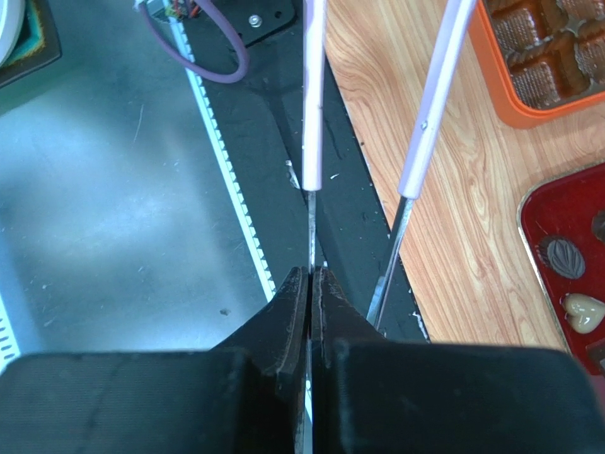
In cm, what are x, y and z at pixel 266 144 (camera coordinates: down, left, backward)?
(-7.5, 3.2, -37.0)

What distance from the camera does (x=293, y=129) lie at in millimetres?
362

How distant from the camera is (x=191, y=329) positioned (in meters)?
0.412

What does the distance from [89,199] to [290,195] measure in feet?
0.756

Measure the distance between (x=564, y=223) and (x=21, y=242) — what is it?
1.827 feet

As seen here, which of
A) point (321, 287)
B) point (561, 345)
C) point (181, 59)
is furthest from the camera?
point (181, 59)

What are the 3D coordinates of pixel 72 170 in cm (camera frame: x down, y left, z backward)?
(-6.1, 25.0, -44.2)

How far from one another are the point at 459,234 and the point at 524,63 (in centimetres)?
13.6

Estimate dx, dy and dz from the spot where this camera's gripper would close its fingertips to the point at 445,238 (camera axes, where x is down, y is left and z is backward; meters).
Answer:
(-0.007, -0.116, -0.185)

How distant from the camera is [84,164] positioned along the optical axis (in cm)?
43.7

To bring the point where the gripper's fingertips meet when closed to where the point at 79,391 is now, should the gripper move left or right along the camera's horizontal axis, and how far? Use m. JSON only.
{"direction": "left", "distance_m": 0.019}

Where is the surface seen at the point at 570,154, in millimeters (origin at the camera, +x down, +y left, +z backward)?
(-55, -202, -301)

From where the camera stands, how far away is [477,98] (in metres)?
0.316

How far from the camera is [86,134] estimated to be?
432mm

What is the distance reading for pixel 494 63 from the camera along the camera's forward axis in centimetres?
26.7

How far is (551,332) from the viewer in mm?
315

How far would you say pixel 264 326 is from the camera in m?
0.087

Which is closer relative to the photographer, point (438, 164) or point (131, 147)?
point (438, 164)

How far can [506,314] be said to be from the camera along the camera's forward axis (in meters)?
0.325

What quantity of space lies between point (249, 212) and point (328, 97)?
0.125 metres

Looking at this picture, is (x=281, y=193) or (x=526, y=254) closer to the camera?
(x=526, y=254)

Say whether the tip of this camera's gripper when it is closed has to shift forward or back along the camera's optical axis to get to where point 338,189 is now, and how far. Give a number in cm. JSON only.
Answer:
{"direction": "forward", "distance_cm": 20.6}

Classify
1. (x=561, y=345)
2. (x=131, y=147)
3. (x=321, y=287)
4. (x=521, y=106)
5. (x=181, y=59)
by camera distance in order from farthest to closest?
(x=131, y=147) > (x=181, y=59) > (x=561, y=345) > (x=521, y=106) > (x=321, y=287)

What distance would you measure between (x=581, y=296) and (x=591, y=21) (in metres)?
0.191

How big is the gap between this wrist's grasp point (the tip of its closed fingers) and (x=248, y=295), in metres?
0.250

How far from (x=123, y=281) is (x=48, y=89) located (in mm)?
225

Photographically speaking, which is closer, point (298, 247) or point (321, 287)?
point (321, 287)
